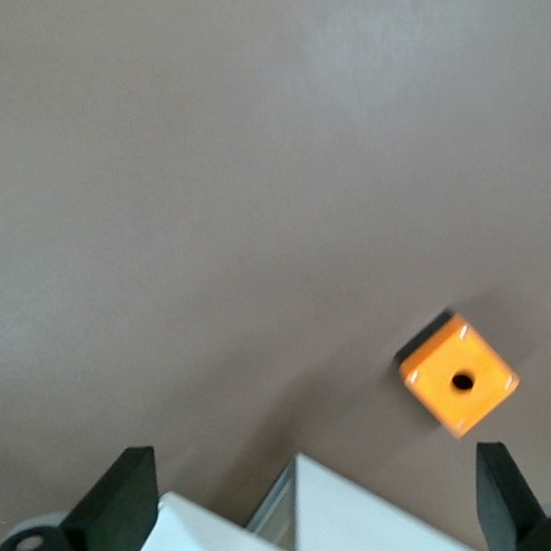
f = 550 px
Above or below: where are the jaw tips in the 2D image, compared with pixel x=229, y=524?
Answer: Above.
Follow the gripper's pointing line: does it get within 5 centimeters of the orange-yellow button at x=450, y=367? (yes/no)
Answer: No.
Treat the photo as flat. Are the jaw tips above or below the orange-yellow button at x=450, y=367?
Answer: Below.
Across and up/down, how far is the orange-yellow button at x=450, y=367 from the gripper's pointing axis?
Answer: Right 10.0 centimeters, down 7.3 centimeters.
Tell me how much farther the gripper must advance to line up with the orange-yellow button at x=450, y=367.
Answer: Approx. 30.5 centimeters.
